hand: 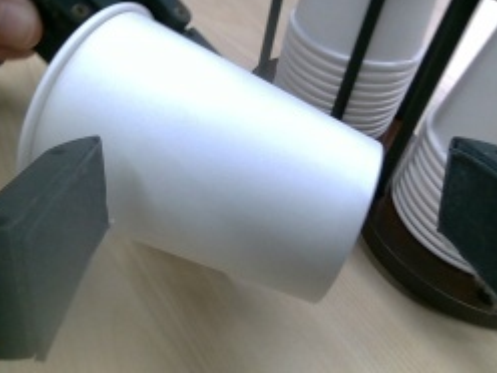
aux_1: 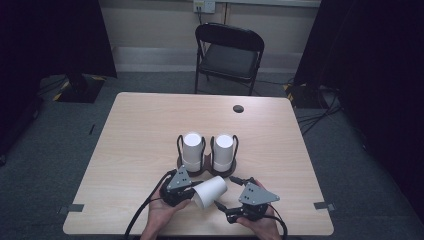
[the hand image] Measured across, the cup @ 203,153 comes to 6.1 cm.
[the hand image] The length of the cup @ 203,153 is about 9.5 cm.
